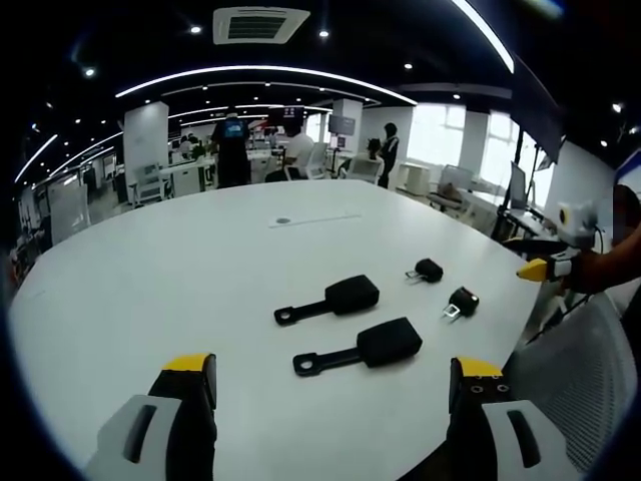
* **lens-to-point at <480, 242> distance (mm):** 623
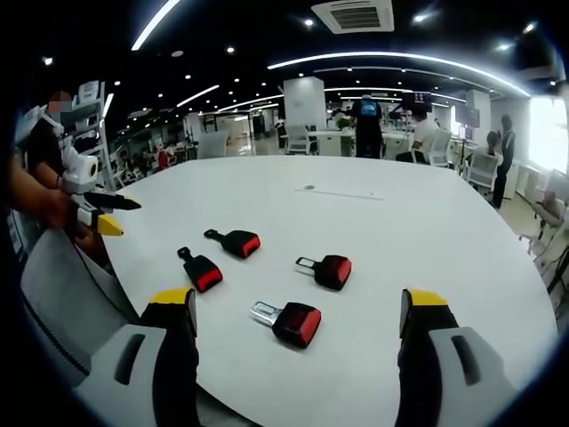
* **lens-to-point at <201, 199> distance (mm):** 670
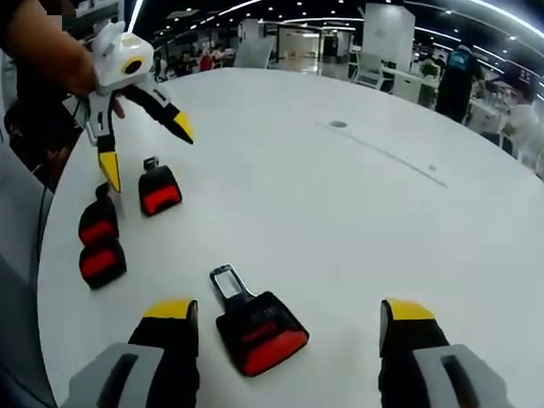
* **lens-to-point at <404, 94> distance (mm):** 2503
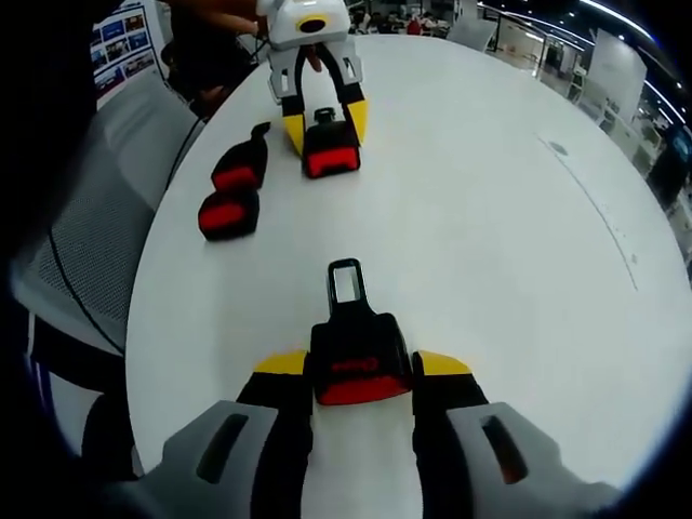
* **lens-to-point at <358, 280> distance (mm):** 148
